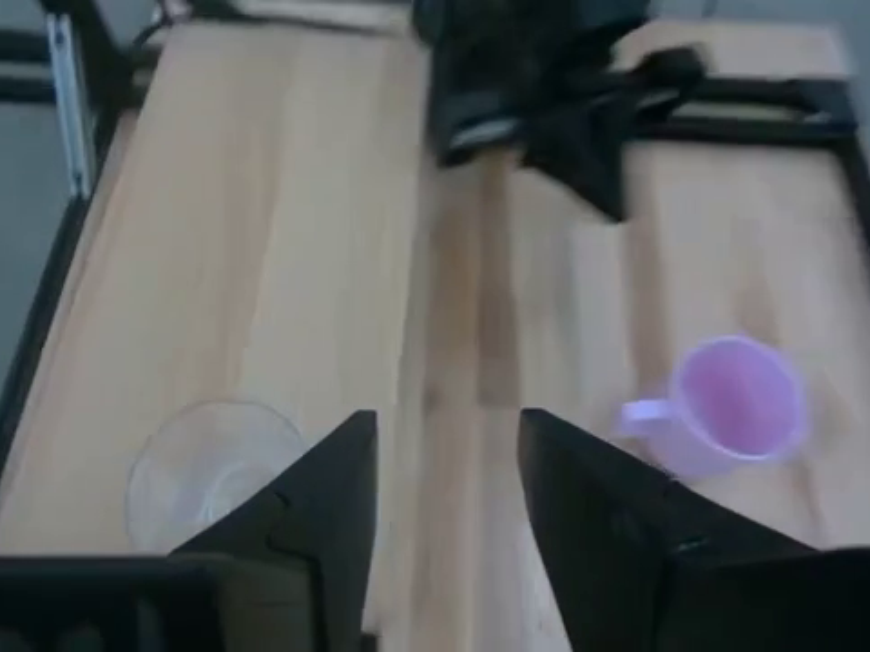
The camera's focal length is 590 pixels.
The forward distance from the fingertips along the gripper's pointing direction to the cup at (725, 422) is 28.4 centimetres.
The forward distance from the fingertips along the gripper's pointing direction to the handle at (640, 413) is 25.5 centimetres.
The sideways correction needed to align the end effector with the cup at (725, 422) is 23.7 centimetres right.
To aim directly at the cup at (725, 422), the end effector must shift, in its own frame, down.
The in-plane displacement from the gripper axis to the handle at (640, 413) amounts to 15.8 centimetres right and 13.8 centimetres down.
